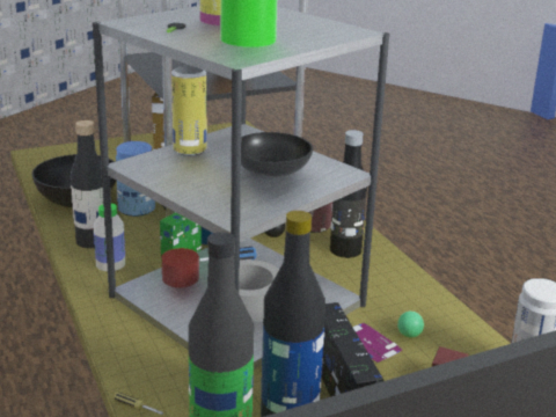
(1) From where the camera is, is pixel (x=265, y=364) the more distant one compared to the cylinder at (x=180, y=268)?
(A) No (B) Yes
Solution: A
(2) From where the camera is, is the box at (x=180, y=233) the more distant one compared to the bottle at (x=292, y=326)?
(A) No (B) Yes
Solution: B
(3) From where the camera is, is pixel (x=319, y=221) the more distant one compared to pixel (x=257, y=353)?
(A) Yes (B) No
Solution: A
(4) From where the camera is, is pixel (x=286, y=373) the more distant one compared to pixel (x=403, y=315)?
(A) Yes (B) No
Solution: B
